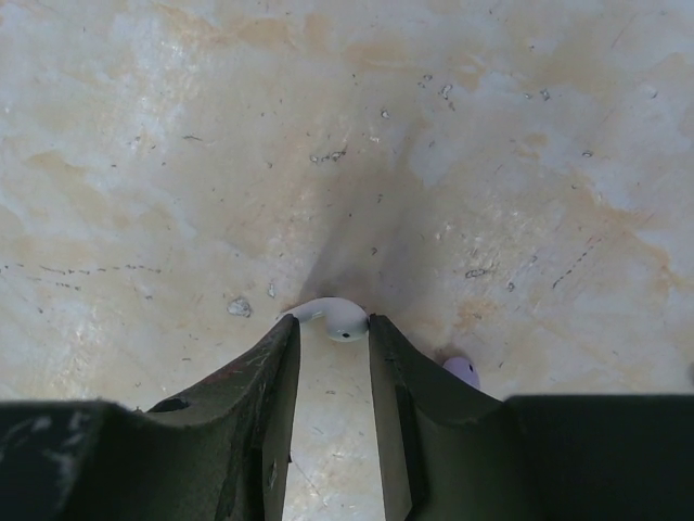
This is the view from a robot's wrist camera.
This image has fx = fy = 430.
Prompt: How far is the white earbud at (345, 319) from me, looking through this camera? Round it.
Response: 6 inches

